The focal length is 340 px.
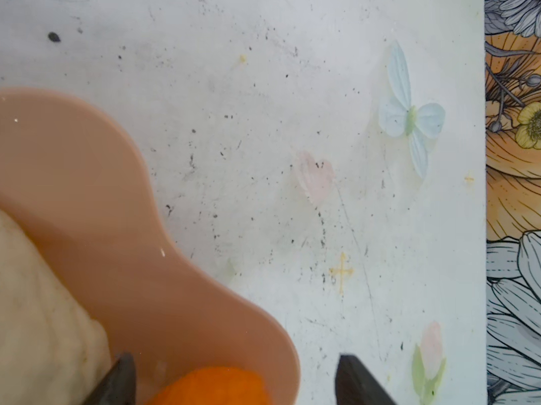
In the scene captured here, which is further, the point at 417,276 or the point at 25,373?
the point at 417,276

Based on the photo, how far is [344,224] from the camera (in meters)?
0.252

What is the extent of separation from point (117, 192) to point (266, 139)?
12.5cm

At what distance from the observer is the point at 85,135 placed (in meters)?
0.081

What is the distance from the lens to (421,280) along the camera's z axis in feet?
1.047

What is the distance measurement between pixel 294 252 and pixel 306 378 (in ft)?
0.242

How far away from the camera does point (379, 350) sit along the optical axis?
274 millimetres

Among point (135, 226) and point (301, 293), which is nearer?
point (135, 226)

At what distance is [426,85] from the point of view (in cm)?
34.1

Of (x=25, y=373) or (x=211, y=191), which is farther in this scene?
(x=211, y=191)

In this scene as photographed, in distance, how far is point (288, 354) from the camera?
4.72 inches

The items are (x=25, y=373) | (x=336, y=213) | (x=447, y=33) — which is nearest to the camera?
(x=25, y=373)

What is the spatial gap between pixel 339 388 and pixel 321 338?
0.142 meters

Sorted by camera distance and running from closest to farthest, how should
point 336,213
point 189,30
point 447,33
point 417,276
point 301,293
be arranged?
point 189,30
point 301,293
point 336,213
point 417,276
point 447,33

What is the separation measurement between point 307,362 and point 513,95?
0.447 meters

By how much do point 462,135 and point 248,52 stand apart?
0.289m

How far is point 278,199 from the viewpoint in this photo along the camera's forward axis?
211 mm

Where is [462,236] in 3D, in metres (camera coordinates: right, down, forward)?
(0.195, 0.032, 0.376)

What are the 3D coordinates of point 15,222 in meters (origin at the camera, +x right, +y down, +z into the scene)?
(-0.069, 0.005, 0.085)

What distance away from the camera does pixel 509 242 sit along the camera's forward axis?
46.2 cm

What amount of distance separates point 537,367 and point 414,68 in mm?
352

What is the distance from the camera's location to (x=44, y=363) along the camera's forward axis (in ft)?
0.251

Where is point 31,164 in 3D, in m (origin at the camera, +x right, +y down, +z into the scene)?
(-0.062, -0.009, 0.081)
